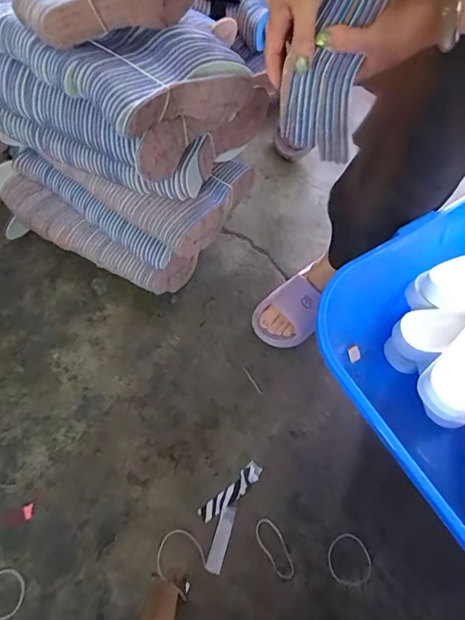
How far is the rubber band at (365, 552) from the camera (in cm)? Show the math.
Edges: (349, 532), (349, 587)
Actual size ~ 9.5 cm
Apparent size = 587 - 532 = 55 px
Focal length ~ 440 px
Distance = focal length * actual size / apparent size = 440 * 9.5 / 55 = 76.0 cm
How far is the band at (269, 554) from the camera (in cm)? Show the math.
Edges: (260, 519), (290, 580)
Actual size ~ 12.0 cm
Apparent size = sqrt((290 - 260)**2 + (580 - 519)**2) = 68 px
Distance = focal length * actual size / apparent size = 440 * 12.0 / 68 = 77.6 cm
